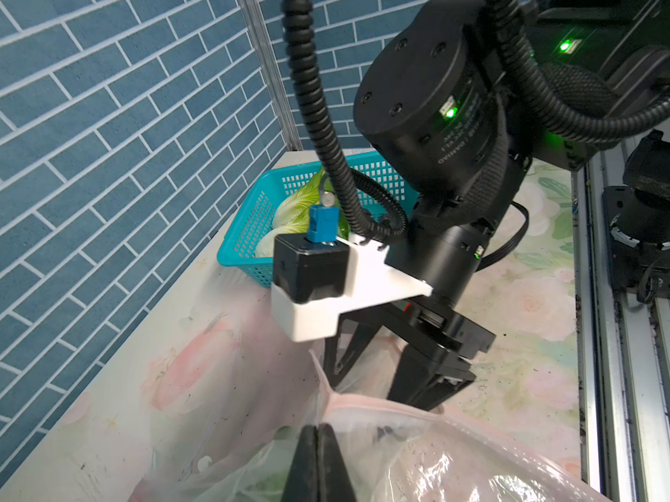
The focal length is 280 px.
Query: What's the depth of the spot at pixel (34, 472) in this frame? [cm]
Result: 38.3 cm
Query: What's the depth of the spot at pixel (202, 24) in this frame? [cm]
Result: 61.5 cm
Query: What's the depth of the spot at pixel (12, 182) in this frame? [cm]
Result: 37.8 cm
